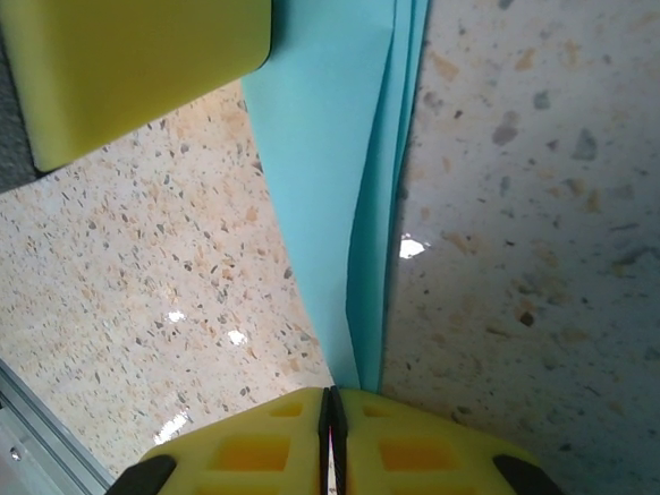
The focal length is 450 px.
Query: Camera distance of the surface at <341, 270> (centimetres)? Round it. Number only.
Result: 8
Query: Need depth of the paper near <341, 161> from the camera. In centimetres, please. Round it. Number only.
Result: 7
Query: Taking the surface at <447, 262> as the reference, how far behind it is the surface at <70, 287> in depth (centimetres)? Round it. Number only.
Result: 9
